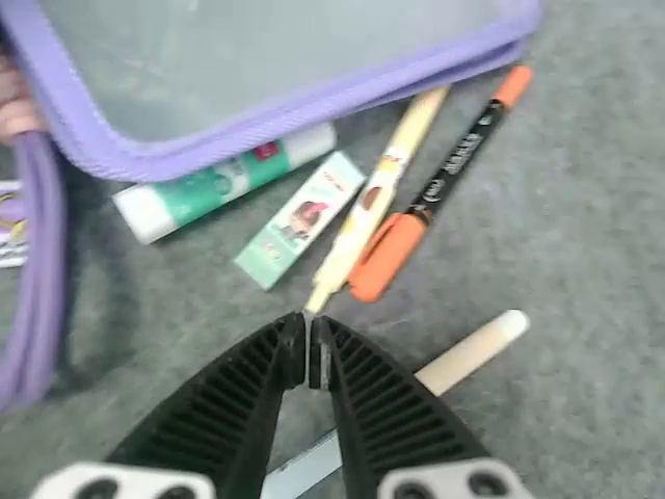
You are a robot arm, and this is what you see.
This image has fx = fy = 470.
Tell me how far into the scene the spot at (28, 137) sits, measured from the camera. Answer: 151 millimetres
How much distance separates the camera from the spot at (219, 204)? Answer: 170 millimetres
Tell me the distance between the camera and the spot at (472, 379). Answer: 204 millimetres
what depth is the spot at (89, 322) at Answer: 163 millimetres
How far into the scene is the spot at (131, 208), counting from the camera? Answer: 157 millimetres
